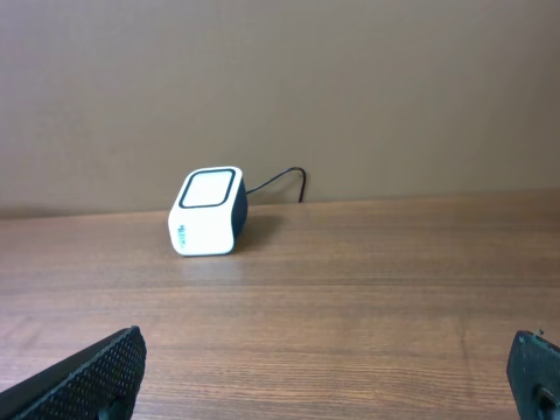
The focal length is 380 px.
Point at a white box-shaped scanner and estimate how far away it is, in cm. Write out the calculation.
Location: (209, 209)
Edge pixels: (172, 211), (246, 211)
Apparent size = 246 - 172 = 74 px
Actual size ≈ 10.3 cm
Distance from the camera = focal length × actual size / apparent size = 380 × 10.3 / 74 = 52.9 cm
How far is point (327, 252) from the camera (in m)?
0.487
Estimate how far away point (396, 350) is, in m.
0.329
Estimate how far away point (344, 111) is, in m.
0.572
